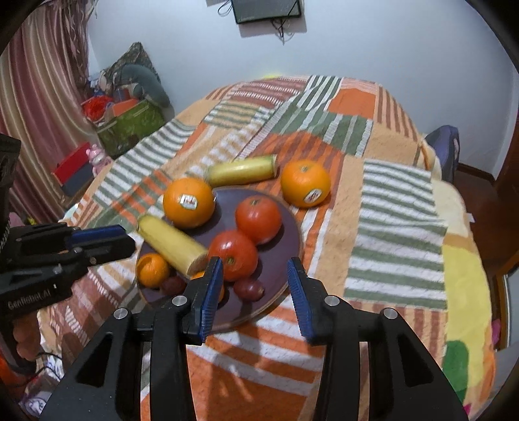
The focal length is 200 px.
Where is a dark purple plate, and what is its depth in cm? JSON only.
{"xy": [233, 312], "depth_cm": 15.6}
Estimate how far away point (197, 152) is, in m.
0.38
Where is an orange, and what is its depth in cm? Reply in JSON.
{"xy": [305, 181], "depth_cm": 22.2}
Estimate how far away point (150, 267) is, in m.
0.18
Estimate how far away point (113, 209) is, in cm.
29.1
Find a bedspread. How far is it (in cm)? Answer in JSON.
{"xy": [390, 239], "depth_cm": 18.1}
